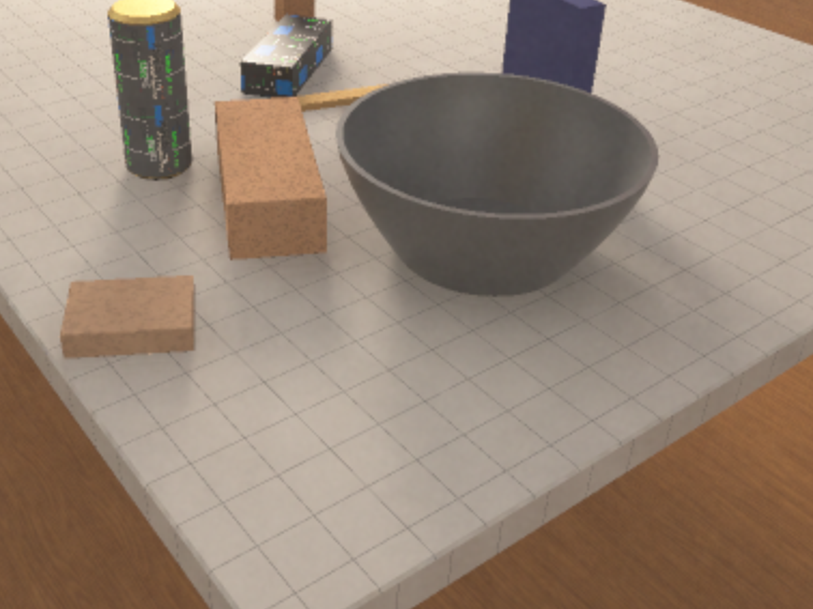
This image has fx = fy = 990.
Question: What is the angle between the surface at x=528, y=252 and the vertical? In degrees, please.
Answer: 25

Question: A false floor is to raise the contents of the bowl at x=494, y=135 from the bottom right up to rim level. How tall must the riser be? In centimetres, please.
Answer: 8.3

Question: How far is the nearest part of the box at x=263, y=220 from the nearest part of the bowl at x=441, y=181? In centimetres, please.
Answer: 2.0

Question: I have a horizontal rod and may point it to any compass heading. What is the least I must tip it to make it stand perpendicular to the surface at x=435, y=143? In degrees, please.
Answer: 28

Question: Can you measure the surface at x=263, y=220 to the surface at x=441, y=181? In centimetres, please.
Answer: 15.5

